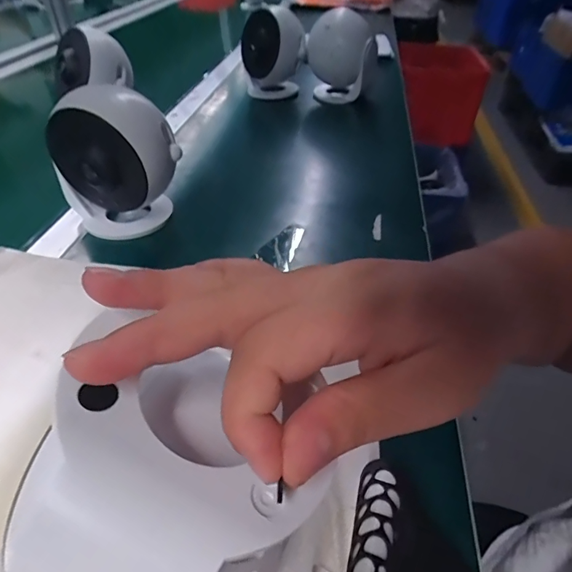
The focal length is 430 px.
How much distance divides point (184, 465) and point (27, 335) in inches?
10.74

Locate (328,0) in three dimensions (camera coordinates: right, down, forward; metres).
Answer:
(0.168, -1.136, 1.700)

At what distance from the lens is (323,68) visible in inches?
27.96

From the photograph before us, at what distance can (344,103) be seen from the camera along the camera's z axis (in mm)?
738

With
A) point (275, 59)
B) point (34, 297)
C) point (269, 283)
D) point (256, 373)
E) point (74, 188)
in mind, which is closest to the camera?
point (256, 373)

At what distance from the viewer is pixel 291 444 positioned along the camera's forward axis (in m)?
0.119

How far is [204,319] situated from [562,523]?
9.92 inches

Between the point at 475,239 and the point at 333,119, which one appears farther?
the point at 475,239

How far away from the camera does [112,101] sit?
37.0 centimetres

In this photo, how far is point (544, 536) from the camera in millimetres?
254

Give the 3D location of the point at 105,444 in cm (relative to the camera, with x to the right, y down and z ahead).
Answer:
(-4.9, 4.3, 11.7)

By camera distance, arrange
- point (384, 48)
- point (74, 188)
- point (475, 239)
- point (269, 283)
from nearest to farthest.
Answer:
point (269, 283), point (74, 188), point (384, 48), point (475, 239)

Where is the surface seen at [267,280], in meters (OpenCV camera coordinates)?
(-0.006, -0.002, 0.138)

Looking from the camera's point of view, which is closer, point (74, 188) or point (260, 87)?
point (74, 188)

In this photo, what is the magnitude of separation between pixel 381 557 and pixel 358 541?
0.013 meters

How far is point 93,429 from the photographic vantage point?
0.385 feet

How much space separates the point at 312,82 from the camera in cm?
72.7

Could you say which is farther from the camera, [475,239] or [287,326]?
[475,239]

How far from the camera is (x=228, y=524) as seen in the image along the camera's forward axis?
0.116m

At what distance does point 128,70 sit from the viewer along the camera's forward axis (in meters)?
0.601

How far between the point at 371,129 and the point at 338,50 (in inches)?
5.34

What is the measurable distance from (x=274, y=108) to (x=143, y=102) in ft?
1.299
